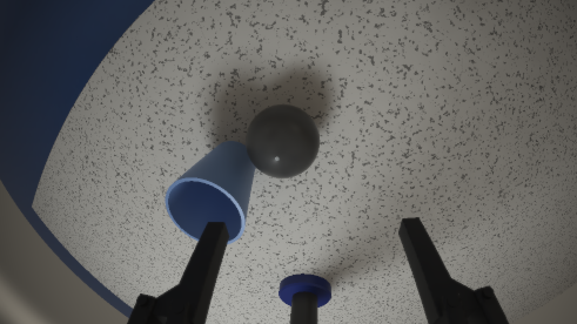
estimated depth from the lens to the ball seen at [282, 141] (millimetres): 189
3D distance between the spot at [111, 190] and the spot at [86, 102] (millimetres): 144
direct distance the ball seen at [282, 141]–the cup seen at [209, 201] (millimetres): 115
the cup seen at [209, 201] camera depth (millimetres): 250
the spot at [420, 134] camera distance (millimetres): 235
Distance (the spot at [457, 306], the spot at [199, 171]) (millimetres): 186
